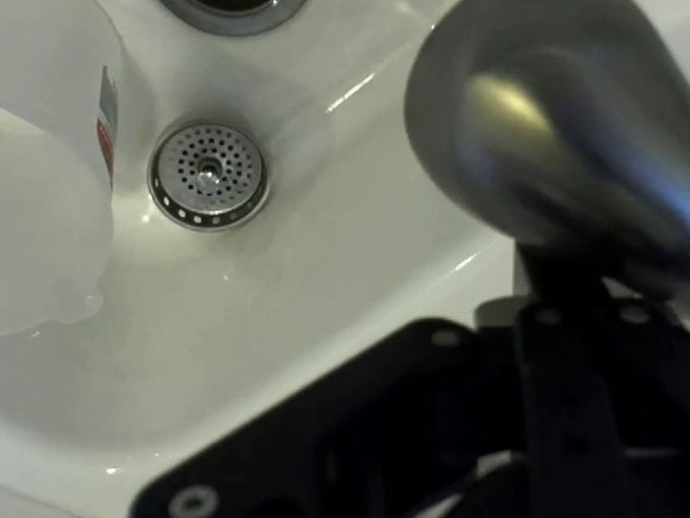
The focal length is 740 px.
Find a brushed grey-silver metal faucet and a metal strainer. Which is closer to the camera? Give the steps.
Brushed grey-silver metal faucet: pixel (570, 142), depth: about 14.1 cm
Metal strainer: pixel (209, 166), depth: about 52.8 cm
Compare the depths: 14.1 < 52.8
Answer: brushed grey-silver metal faucet
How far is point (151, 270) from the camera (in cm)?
53.0
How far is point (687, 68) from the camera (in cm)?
36.4
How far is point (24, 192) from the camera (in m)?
0.353
